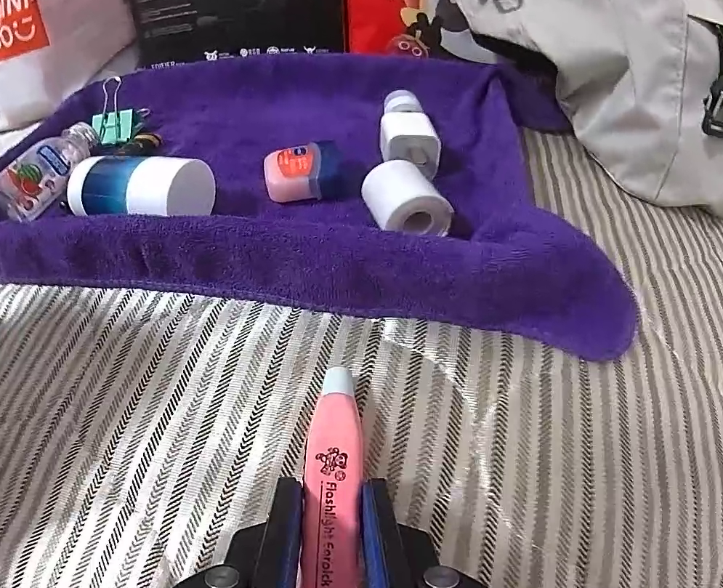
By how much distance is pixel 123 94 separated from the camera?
311 mm

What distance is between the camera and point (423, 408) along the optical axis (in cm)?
14.1

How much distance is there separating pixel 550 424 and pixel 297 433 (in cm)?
8.4

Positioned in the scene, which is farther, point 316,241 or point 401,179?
point 401,179

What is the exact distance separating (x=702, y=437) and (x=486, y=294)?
0.345ft

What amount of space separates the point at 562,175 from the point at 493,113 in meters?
0.06

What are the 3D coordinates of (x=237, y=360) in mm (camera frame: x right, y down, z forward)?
(-44, 23, 154)

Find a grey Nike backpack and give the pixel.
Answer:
[687,65]

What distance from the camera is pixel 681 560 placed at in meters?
0.10

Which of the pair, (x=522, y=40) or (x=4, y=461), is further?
(x=522, y=40)

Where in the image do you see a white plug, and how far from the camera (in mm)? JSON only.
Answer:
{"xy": [408, 134], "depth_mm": 207}

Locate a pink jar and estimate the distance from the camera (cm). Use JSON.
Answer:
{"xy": [298, 172], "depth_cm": 20.2}

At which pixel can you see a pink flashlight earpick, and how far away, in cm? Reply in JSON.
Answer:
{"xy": [332, 509], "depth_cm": 9.9}

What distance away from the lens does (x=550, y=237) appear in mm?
138

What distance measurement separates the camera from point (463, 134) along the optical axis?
257 millimetres

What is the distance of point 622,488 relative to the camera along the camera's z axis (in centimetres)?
11.8

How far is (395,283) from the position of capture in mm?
149

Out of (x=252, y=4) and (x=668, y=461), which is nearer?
(x=668, y=461)

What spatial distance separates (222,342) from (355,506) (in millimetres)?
85

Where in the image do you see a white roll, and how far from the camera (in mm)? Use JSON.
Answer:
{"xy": [407, 198], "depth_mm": 167}

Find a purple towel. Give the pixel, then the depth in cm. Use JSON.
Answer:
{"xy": [251, 262], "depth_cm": 15.7}

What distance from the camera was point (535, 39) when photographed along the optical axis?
21.3 cm

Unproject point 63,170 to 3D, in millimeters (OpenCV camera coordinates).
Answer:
(-186, -89, 235)
